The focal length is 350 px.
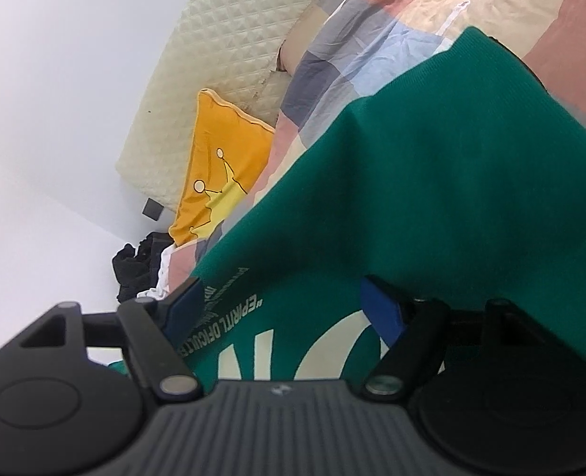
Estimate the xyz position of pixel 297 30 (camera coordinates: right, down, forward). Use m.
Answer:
(0.015, -0.592, 0.882)

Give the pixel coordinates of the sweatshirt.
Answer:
[467,192]

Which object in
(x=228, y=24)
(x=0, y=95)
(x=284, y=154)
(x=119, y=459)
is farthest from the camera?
(x=0, y=95)

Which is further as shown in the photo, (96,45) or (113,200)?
(113,200)

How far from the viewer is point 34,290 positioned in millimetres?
1226

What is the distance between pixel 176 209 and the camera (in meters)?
1.395

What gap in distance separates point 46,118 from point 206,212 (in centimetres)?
93.6

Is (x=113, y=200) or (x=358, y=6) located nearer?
(x=358, y=6)

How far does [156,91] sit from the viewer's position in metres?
1.101

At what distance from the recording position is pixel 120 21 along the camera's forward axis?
0.990 meters

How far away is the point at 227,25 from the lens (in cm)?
93.8

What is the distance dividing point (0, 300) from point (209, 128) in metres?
1.166

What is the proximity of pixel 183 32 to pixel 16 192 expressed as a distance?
122.4 centimetres

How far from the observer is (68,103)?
1194mm

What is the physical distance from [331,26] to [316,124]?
0.227 meters

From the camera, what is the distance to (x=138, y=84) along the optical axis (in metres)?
1.146

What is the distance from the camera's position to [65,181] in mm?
1447

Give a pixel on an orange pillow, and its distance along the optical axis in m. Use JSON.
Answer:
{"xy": [221, 163], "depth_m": 1.065}

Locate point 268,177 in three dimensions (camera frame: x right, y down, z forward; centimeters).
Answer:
(-5.7, -14.1, 81.5)

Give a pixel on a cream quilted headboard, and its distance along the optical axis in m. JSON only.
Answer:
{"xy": [221, 50], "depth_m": 0.990}
